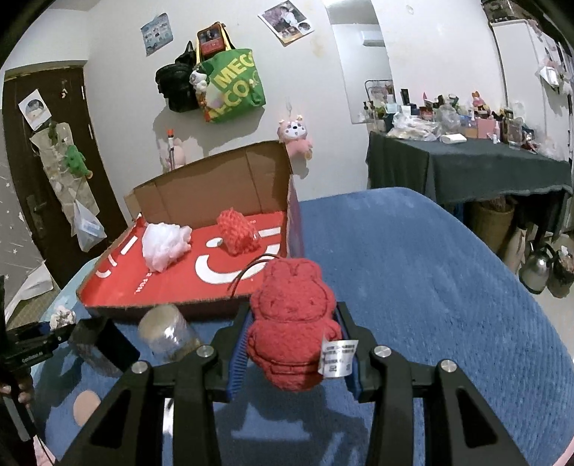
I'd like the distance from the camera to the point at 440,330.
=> 6.2 in
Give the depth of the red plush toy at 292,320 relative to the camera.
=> 3.6 in
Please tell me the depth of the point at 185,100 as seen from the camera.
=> 38.9 in
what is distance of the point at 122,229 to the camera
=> 57.2 in
